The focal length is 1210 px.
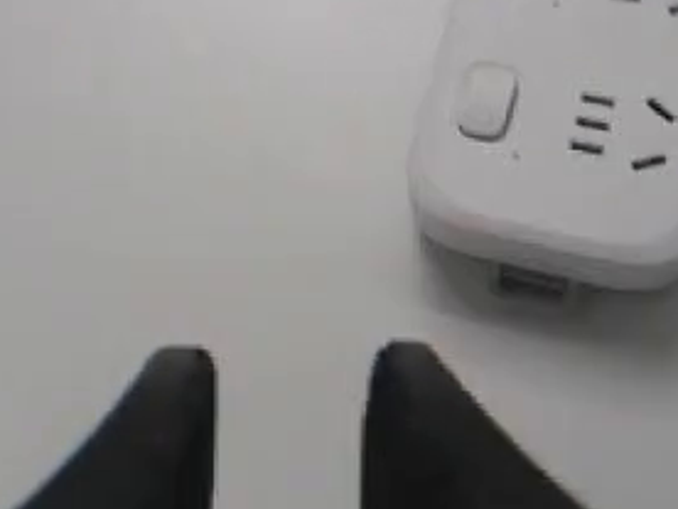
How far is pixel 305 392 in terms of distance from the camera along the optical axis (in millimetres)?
305

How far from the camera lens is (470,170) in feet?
0.944

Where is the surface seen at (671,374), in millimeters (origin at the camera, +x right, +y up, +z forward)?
(79, -28, 295)

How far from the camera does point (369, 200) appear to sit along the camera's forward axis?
319 millimetres

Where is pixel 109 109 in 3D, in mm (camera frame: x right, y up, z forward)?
(-65, 41, 338)

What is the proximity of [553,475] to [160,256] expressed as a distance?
23.2 centimetres

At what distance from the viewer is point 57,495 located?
0.104 m

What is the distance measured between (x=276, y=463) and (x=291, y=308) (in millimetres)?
39

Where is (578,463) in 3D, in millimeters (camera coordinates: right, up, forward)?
(18, -16, 95)

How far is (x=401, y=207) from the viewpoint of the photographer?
0.317 meters

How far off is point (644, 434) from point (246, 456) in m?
0.095

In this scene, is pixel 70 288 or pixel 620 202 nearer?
pixel 620 202

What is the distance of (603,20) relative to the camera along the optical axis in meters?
0.296

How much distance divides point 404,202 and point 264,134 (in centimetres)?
4.4

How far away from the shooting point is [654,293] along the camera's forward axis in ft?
0.988

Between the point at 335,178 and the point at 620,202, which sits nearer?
the point at 620,202

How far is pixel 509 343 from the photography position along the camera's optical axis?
30.1 cm

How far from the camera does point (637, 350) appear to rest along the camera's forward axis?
0.297 metres

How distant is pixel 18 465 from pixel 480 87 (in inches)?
8.58

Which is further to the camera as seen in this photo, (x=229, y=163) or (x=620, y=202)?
(x=229, y=163)
